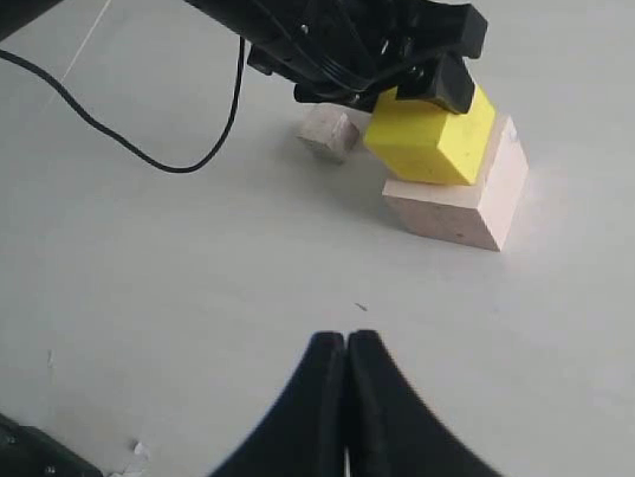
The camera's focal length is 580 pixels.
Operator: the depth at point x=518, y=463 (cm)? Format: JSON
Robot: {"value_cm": 40.5}
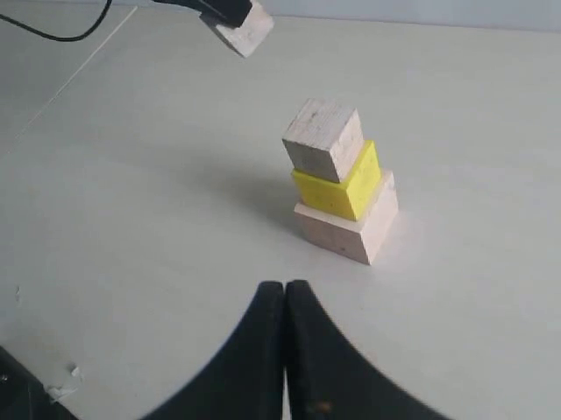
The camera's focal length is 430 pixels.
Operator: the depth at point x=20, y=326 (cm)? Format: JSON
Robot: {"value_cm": 58.7}
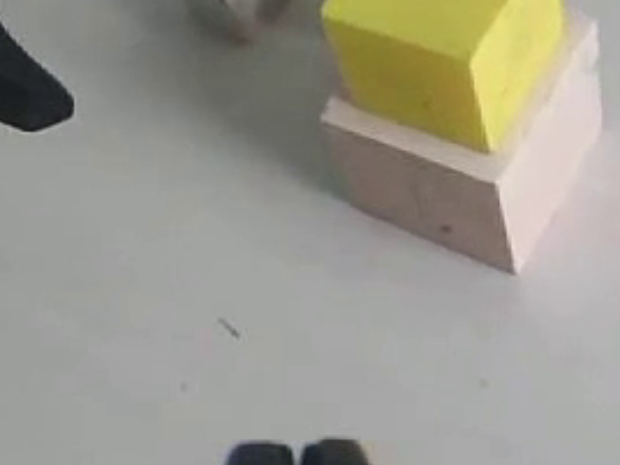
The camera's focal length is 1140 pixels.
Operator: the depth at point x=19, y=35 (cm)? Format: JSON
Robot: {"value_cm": 62.4}
